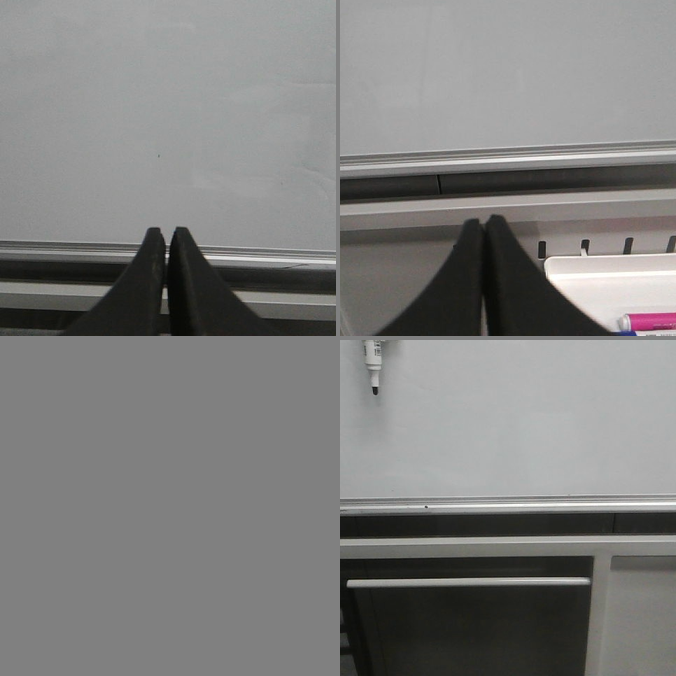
[request] Along the approach direction, how far must the gripper still advance to reach the board at 483,51? A rough figure will do. Reply in plain English.
[reply] Looks like 16 cm.
[request] lateral/vertical alignment correction for the white tray at 622,275
A rough figure will do. Reply in plain English.
[reply] 13 cm to the right and 18 cm down, then it's aligned.
[request] does the gripper need to shift left to line up with the pink marker at 675,322
Answer yes or no.
[reply] No
[request] Does the ray from the fingers go within 1.7 cm of the board at 483,51? Answer yes or no.
[reply] No
[request] How far forward of the tool tip is the pink marker at 675,322, along the tool axis? A rough figure will do. Reply in plain English.
[reply] 15 cm or so.
[request] In the image seen by the wrist camera, must the arm shift upward or downward to aim at the pink marker at 675,322? Reply in plain English.
[reply] Nudge it down.
[request] Tell me how much farther the gripper must advance to line up with the white tray at 622,275. A rough figure will do. Reply in plain English.
[reply] 20 cm from the fingertips.
